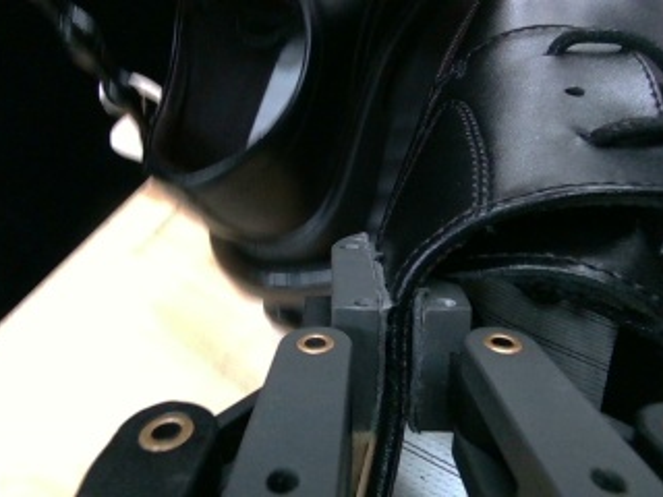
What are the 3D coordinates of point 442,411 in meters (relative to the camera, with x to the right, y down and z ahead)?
(0.021, 0.030, 0.082)

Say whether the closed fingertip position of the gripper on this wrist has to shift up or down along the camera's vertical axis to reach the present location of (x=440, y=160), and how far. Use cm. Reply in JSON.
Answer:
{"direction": "up", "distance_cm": 2.8}

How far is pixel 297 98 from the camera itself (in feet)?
0.55

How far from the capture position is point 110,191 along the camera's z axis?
1101 mm

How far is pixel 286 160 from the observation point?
0.591 feet

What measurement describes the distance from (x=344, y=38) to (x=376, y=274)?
119 millimetres

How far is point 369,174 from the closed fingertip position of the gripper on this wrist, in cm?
11.5

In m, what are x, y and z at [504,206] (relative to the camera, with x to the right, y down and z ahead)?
(0.031, -0.007, 0.078)

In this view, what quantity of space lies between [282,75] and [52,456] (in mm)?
323

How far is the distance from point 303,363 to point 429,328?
0.081 feet

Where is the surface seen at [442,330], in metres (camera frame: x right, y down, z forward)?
(0.020, 0.015, 0.080)

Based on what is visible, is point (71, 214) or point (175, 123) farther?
point (71, 214)

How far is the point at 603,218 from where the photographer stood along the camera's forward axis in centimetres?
8.6

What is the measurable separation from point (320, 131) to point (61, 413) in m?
0.33

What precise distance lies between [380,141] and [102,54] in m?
0.12

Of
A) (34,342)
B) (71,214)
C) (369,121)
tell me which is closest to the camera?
(369,121)

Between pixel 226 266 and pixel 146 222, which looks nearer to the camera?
pixel 226 266

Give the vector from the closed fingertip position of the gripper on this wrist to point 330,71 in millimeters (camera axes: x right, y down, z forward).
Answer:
(-12, -78, 64)

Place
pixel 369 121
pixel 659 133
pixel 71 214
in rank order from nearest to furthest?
pixel 659 133
pixel 369 121
pixel 71 214

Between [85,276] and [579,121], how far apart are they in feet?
1.54

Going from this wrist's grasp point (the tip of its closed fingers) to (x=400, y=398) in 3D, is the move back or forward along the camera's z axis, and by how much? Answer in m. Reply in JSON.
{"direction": "back", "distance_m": 0.025}

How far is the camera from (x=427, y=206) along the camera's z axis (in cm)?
9.2

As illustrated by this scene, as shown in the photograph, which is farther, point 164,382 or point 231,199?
point 164,382

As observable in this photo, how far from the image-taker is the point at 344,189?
0.21 metres

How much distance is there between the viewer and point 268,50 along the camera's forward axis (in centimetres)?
23.7

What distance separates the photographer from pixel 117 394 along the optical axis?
1.167 feet

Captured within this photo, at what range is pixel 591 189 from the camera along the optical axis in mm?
77
